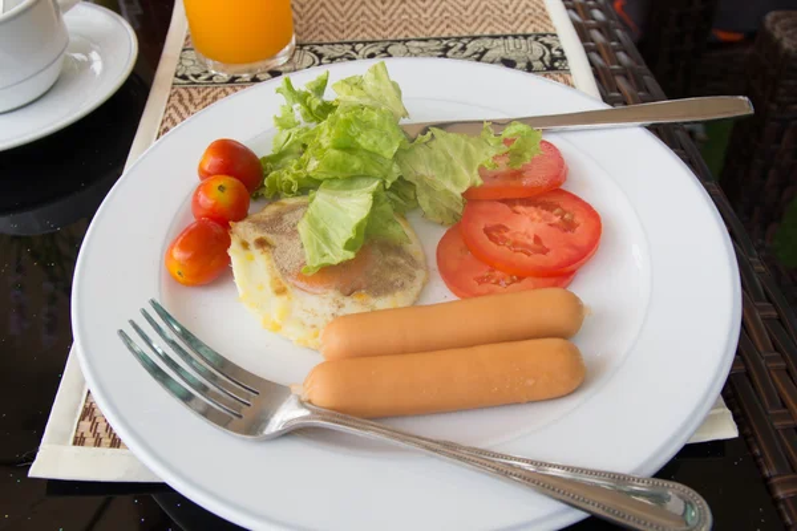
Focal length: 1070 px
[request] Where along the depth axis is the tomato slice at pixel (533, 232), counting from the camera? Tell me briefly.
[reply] Depth: 0.469 m.
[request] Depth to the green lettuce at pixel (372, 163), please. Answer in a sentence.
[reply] Its depth is about 0.477 m.
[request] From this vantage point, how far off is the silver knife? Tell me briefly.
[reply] 0.508 m.
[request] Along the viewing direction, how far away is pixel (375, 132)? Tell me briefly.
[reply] 0.476 m, roughly.
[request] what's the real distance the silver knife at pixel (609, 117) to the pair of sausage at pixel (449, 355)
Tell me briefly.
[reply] About 0.172 m, straight-line.
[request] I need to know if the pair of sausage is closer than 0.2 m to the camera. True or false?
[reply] false
